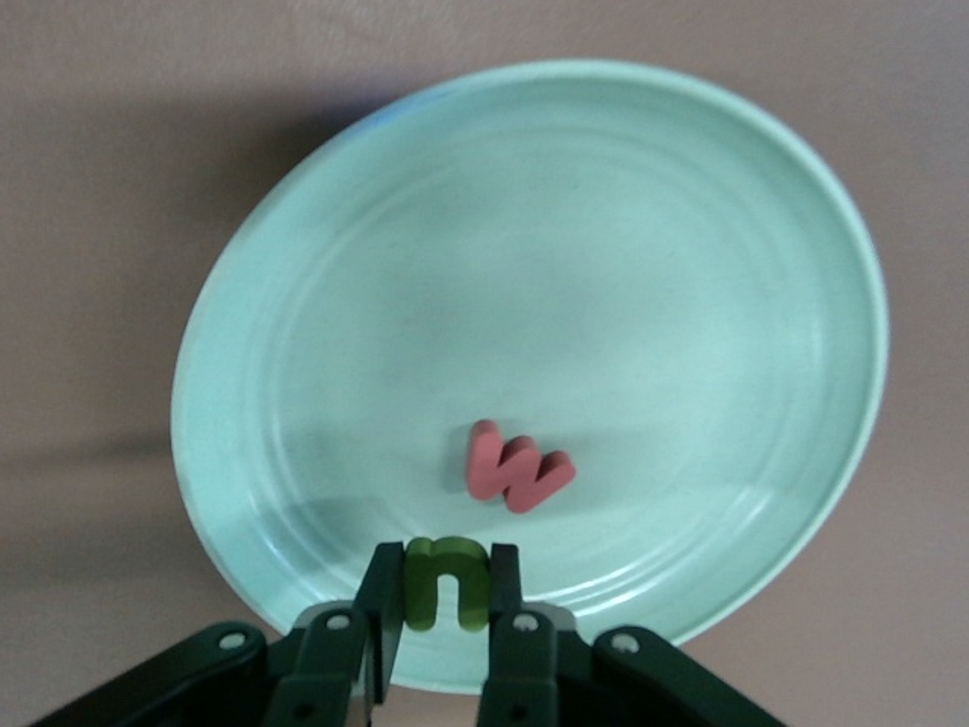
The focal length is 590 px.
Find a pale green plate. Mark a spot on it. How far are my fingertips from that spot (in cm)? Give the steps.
Where the fingertips would meet: at (449, 579), depth ≈ 16.4 cm
Pale green plate: at (303, 271), depth ≈ 15.0 cm
Ahead = object depth - fingertip depth = 15.0 - 16.4 = -1.4 cm
Right of the fingertips ≈ -3.7 cm
Down from the fingertips ≈ -8.4 cm
Straight-line distance = √(ahead² + right² + down²) = √((-1.4)² + (-3.7)² + (-8.4)²) = 9.3 cm
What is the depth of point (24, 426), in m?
0.17
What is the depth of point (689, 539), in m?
0.21
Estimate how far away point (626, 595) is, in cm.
21.3
